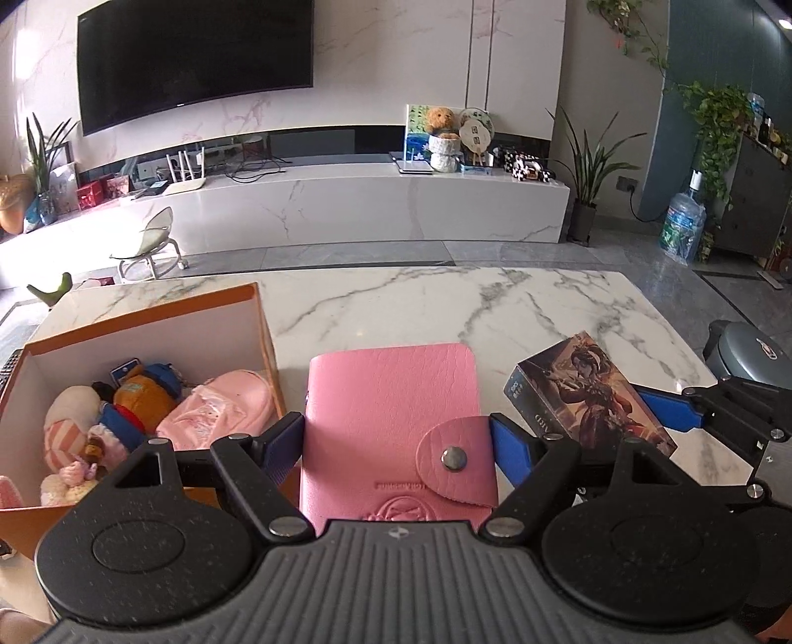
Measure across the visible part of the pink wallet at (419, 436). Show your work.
True size ≈ 7.0 cm
Opposite edges: (303, 442), (489, 433)
Size in pixels = √((489 - 303)² + (442 - 433)²) = 186 px
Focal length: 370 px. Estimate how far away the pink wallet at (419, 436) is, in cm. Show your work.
Depth = focal length · true size / size in pixels = 370 · 7.0 / 186 = 13.9 cm
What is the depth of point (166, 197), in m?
1.299
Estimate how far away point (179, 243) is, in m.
1.440
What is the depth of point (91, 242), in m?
1.318
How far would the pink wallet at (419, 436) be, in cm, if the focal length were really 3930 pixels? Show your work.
Depth = focal length · true size / size in pixels = 3930 · 7.0 / 186 = 147.9 cm
